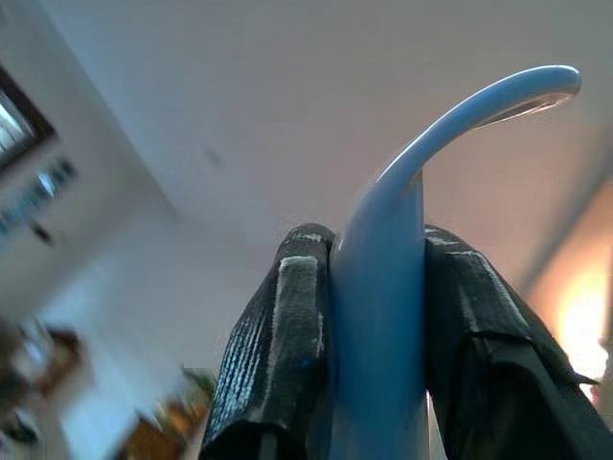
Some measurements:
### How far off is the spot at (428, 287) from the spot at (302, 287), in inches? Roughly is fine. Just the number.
1

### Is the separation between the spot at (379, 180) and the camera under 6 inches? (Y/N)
Y

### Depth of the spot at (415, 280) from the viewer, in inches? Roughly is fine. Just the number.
3

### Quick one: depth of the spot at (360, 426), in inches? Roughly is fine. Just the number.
3

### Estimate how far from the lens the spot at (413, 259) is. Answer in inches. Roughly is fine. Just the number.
3

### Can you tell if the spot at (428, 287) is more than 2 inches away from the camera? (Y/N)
Y

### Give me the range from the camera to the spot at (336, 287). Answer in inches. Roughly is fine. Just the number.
3

